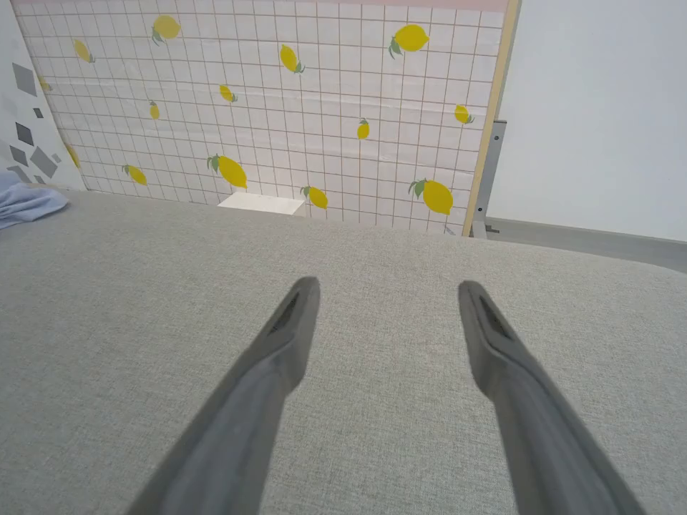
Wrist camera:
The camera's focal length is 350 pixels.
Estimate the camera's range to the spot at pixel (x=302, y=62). In camera coordinates, the spot at pixel (x=302, y=62) has a depth of 820 millimetres.
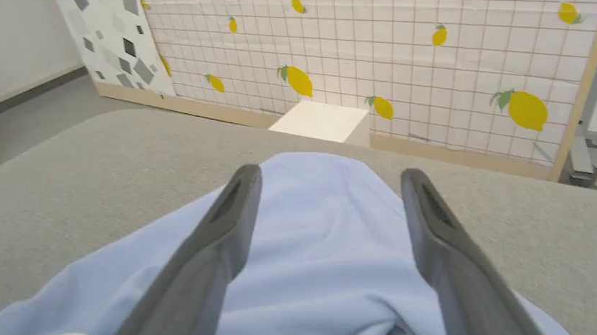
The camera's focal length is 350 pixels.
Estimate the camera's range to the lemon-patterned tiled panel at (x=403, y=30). In camera coordinates, the lemon-patterned tiled panel at (x=403, y=30) has a depth of 774 millimetres.
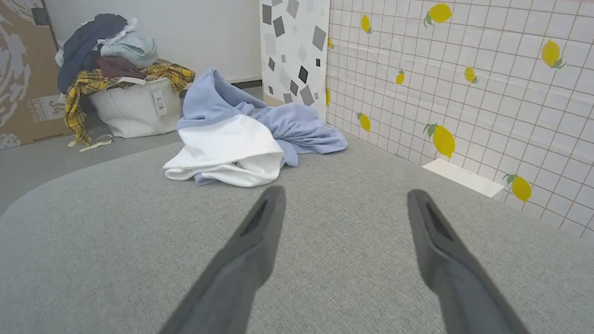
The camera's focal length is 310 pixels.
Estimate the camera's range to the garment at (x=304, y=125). In camera coordinates, the garment at (x=304, y=125) has a depth of 482 millimetres.
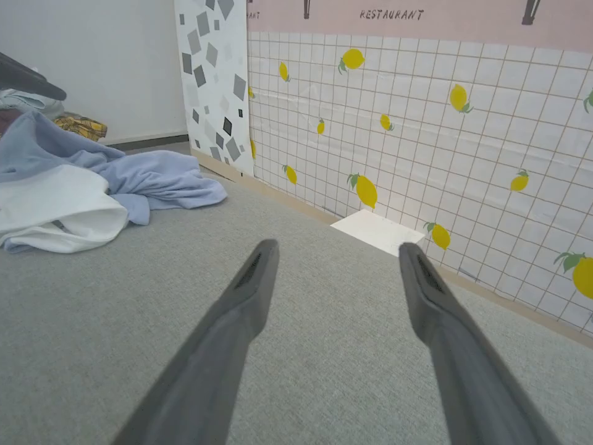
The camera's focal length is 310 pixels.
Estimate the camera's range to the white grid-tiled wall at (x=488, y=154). In camera coordinates, the white grid-tiled wall at (x=488, y=154) has a depth of 639 millimetres.
